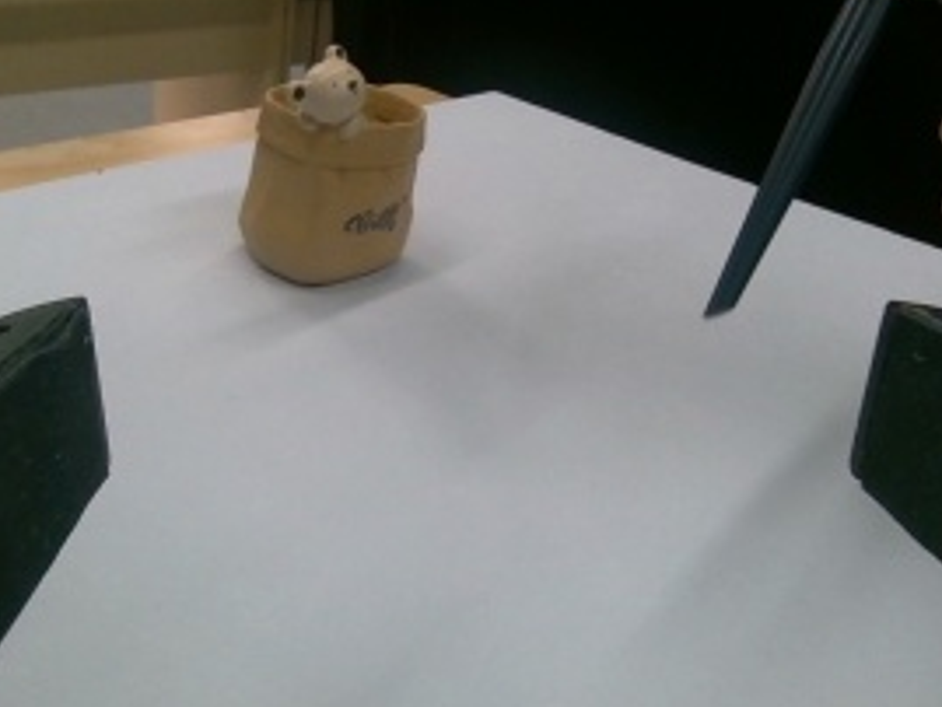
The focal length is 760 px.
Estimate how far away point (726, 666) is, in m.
0.21
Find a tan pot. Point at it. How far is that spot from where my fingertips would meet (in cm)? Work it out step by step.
Where the fingertips would meet: pixel (467, 328), depth ≈ 11.2 cm
Tan pot: pixel (330, 194), depth ≈ 33.5 cm
Ahead = object depth - fingertip depth = 33.5 - 11.2 = 22.3 cm
Right of the fingertips ≈ -4.0 cm
Down from the fingertips ≈ -5.5 cm
Straight-line distance = √(ahead² + right² + down²) = √(22.3² + (-4.0)² + (-5.5)²) = 23.3 cm
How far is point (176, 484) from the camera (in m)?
0.24
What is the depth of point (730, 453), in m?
0.30
